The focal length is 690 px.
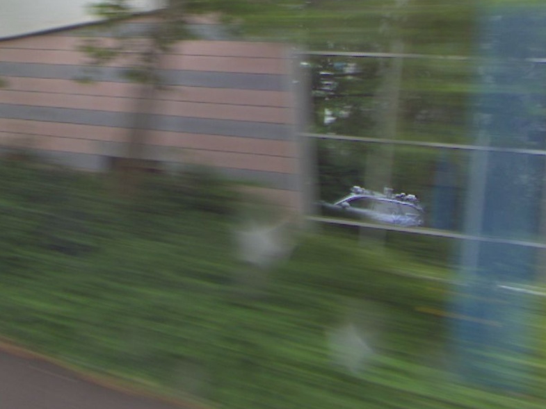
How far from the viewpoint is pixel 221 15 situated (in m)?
5.07

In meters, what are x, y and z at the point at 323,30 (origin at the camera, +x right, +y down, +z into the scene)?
(0.28, -0.99, 4.13)

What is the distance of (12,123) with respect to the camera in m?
11.9

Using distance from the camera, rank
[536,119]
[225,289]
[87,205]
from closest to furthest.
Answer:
1. [536,119]
2. [225,289]
3. [87,205]

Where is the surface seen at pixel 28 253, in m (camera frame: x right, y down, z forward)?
(-1.95, 0.39, 5.28)

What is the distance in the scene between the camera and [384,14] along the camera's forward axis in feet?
12.8

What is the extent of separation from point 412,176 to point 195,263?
21.4 feet

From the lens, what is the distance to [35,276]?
519 cm

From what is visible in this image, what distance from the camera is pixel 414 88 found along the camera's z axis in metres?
4.03

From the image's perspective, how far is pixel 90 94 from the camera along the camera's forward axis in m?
11.7

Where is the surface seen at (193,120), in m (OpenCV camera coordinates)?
(-1.32, -1.34, 11.38)

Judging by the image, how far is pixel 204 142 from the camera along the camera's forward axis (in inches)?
447

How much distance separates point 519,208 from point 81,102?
9.07 metres

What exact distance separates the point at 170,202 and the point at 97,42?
562 centimetres

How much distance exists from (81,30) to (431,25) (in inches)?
362

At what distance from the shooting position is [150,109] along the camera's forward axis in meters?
6.34

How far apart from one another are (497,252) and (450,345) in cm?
159

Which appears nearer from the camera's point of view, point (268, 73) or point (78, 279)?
point (78, 279)

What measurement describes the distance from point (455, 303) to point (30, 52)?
341 inches

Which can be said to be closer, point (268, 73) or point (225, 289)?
point (225, 289)

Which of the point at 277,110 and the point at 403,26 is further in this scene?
the point at 277,110

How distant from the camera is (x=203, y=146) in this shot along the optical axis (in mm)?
11354

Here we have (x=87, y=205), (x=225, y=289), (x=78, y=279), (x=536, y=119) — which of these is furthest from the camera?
(x=87, y=205)
